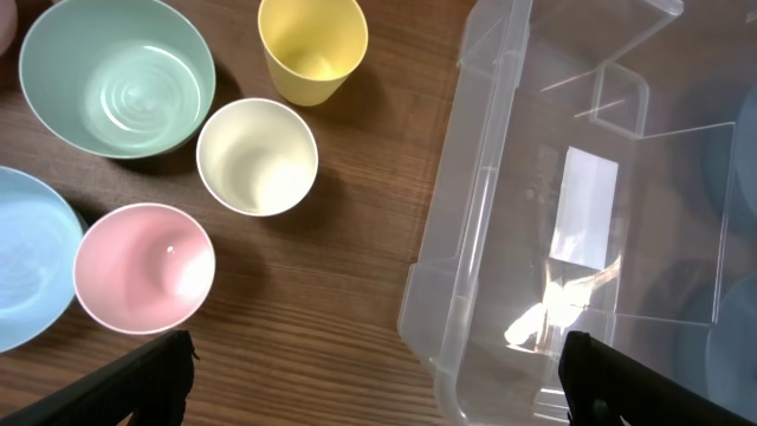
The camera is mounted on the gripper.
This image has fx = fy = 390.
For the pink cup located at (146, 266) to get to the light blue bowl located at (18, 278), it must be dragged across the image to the left.
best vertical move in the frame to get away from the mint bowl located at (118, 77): down
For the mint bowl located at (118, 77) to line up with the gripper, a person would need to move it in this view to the right.
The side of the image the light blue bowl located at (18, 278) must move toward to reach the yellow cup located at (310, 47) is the right.
